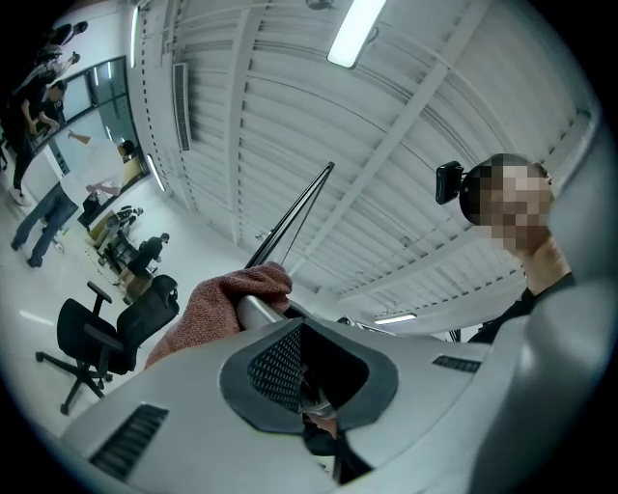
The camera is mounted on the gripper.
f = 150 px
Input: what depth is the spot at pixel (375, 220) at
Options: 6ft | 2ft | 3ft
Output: 6ft
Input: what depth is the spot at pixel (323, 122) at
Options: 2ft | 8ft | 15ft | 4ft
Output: 4ft
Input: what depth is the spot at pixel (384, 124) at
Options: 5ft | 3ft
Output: 3ft
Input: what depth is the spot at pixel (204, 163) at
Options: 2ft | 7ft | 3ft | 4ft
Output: 7ft
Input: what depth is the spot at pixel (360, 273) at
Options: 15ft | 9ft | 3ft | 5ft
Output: 9ft
